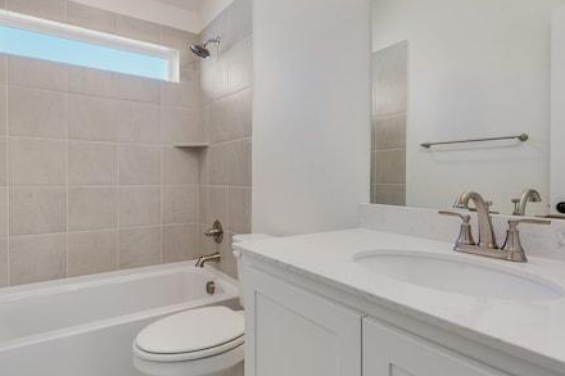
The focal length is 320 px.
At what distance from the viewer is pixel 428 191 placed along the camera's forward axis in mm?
1152

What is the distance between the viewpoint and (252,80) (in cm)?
185

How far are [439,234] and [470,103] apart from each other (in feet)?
1.39

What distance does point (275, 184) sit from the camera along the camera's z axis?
171 centimetres

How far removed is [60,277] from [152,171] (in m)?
0.88

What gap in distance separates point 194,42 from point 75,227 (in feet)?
5.21

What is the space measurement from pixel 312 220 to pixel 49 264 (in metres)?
1.63

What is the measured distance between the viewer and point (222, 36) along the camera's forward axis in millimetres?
2106

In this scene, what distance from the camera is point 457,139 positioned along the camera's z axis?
110 cm

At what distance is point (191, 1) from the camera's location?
2279mm

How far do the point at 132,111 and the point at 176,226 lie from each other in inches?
34.9

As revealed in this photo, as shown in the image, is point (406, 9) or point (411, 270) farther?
point (406, 9)

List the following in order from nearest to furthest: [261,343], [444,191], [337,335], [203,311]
[337,335], [261,343], [444,191], [203,311]

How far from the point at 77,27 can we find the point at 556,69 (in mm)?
2369

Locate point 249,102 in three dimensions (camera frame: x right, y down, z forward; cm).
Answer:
(-21, -51, 187)

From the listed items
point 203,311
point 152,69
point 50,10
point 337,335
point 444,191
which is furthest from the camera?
point 152,69

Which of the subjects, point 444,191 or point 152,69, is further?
point 152,69

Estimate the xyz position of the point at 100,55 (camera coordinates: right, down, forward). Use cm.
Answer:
(-124, -90, 203)

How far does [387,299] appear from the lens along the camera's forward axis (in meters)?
0.58

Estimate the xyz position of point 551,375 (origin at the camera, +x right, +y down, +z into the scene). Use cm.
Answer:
(32, 23, 43)

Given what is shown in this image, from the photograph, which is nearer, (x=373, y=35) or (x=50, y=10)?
(x=373, y=35)

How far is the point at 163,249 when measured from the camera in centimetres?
228

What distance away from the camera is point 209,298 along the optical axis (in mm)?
1848
